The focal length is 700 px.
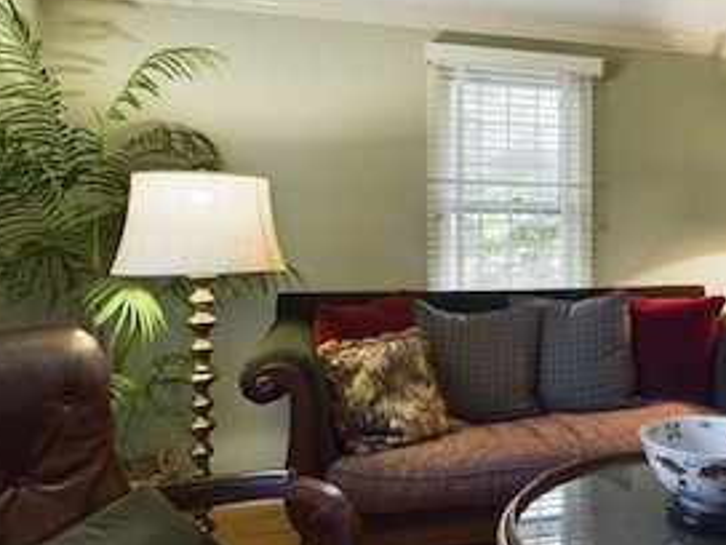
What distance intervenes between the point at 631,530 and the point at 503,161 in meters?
2.26

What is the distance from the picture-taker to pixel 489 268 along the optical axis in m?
3.51

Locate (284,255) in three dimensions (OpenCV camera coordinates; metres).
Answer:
(-0.31, -0.09, 3.44)

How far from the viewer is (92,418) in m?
1.99

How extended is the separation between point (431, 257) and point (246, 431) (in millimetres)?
1116

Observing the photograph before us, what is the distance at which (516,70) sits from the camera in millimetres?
3377

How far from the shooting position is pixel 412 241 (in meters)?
3.44

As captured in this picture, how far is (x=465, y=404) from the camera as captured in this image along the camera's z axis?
9.12ft

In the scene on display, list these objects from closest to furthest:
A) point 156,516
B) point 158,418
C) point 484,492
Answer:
1. point 156,516
2. point 484,492
3. point 158,418

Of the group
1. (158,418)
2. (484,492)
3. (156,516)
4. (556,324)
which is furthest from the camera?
(158,418)

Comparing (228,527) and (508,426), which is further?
(228,527)

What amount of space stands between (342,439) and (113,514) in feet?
2.74

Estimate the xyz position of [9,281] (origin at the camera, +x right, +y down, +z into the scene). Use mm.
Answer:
(-1184, 11, 2959)

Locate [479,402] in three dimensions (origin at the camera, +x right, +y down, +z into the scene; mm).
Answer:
(480, 503, 2771)

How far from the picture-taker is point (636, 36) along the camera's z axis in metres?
3.36

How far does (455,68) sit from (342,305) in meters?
1.28

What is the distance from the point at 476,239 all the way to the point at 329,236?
0.70 metres

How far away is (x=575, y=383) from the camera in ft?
9.10

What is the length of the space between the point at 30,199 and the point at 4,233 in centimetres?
15

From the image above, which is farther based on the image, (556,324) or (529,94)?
(529,94)

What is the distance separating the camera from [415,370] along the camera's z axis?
8.47 feet

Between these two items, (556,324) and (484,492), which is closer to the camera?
(484,492)

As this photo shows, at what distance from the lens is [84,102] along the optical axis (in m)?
3.35
